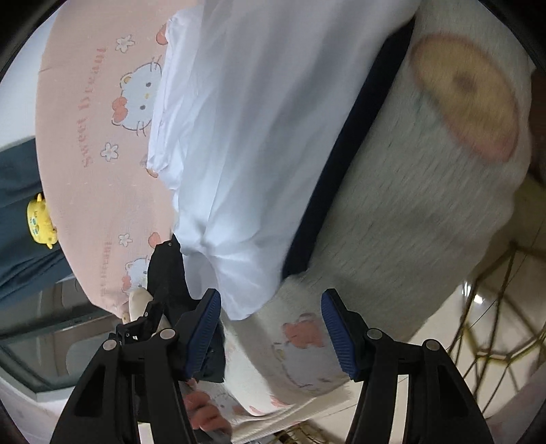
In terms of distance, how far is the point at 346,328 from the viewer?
8.0cm

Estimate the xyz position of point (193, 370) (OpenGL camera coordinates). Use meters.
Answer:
(-0.031, -0.052, -0.064)

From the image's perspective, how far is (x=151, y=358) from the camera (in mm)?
56

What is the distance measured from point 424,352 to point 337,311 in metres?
0.05

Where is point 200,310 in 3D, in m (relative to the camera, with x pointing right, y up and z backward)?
(-0.036, -0.037, -0.094)

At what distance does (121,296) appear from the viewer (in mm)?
662

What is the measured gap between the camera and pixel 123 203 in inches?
19.22

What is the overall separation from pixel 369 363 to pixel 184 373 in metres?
0.07

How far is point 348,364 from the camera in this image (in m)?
0.07

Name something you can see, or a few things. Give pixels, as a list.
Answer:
- gold wire basket [494,324]
- yellow toy [41,222]

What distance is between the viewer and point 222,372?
0.976ft

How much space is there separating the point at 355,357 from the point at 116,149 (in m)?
0.61

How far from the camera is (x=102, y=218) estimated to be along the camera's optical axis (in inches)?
18.95

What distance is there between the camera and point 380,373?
0.167ft

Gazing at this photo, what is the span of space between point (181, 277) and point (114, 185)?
14.68 inches
